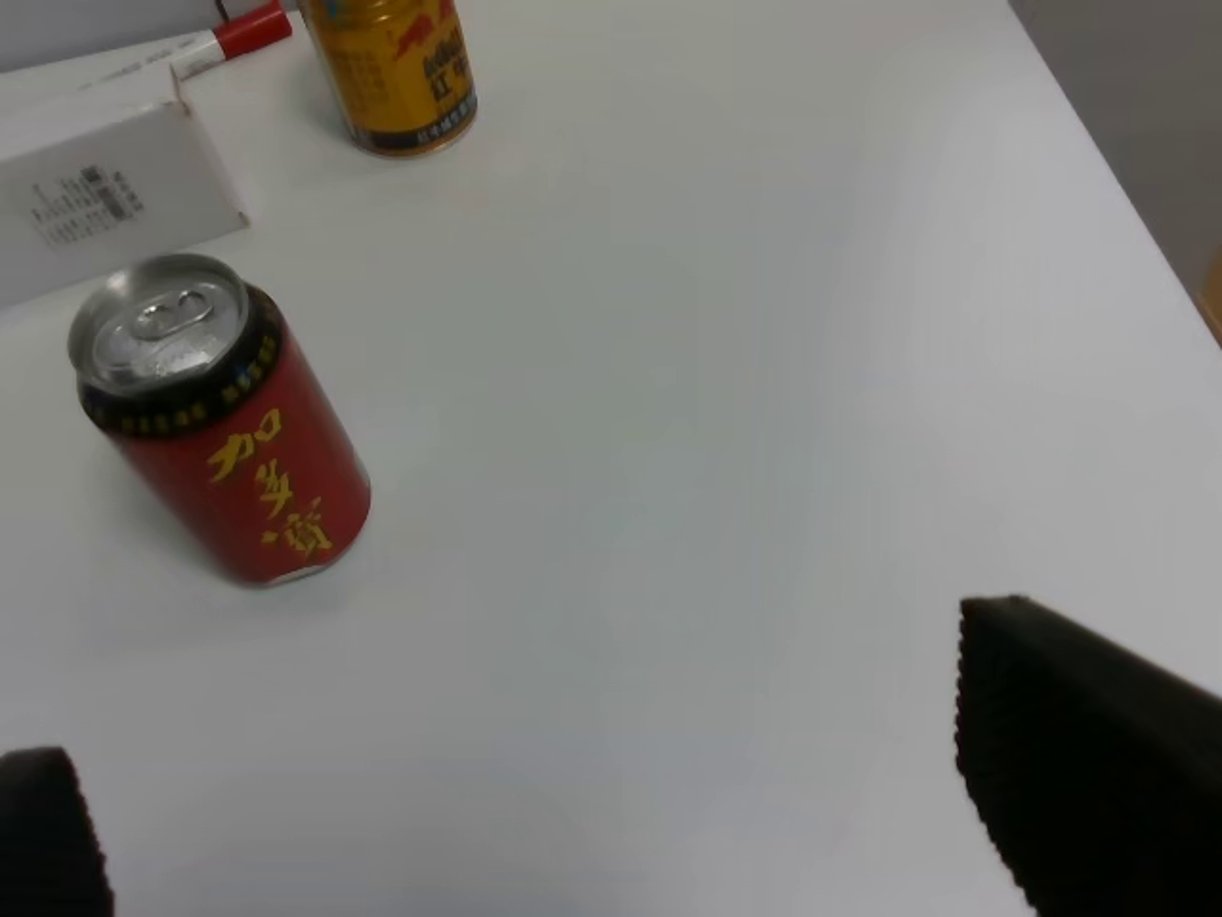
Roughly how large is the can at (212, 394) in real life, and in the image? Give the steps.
True size ≈ 12.3 cm
Edges: (110, 280), (349, 547)
Size in the image = √((349 − 110)² + (547 − 280)²) = 358 px
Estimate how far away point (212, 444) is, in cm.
34.9
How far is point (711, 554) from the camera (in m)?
0.408
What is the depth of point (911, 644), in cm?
37.7
